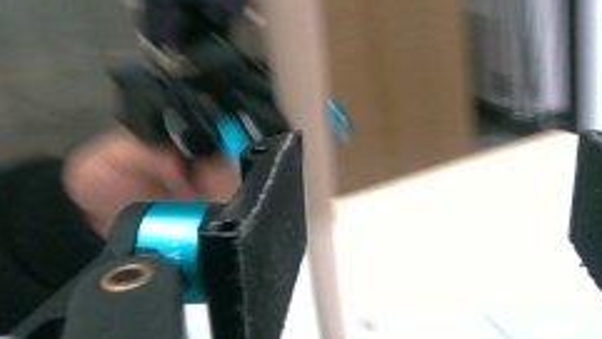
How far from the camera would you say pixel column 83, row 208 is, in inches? ~13.0 inches.
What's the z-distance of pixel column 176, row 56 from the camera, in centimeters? ~27.3 centimeters.
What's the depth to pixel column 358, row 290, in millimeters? ~507 millimeters.
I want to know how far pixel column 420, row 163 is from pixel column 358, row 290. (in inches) ~66.7 inches.
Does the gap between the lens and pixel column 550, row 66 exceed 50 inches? Yes.
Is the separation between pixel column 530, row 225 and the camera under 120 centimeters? Yes.
